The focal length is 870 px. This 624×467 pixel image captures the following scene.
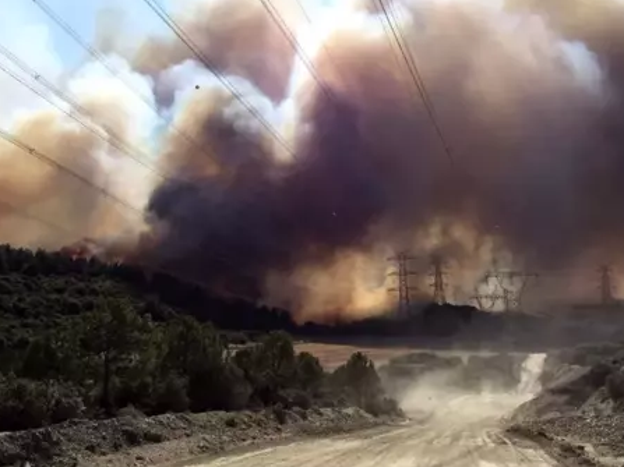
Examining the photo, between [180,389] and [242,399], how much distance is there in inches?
250

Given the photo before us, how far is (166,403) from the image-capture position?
42.6 metres

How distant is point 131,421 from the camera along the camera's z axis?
33095mm

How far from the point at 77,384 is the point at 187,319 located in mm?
12694

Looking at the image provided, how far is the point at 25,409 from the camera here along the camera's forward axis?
30.8 m

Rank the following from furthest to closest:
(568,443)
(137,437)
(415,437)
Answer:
(415,437), (568,443), (137,437)

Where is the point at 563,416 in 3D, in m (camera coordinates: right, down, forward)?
(17.94, 13.07, 61.95)

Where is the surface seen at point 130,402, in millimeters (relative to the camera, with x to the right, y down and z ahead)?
(-8704, 8105, 41415)

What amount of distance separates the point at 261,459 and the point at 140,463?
4499mm

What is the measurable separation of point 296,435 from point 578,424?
15.8 meters

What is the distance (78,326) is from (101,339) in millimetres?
1765

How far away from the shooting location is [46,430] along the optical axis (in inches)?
1044

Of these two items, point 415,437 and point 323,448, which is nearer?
point 323,448

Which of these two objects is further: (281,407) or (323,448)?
(281,407)

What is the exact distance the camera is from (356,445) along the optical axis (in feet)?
123

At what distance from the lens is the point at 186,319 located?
51.5m

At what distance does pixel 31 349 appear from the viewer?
131ft

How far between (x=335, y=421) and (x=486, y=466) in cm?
2815

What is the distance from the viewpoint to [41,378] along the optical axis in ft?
126

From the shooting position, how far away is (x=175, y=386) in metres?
43.3

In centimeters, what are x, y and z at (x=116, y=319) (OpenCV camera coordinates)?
(-890, 395, 3936)

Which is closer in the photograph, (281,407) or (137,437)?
(137,437)

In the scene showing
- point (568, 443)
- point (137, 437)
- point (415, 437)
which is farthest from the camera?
point (415, 437)
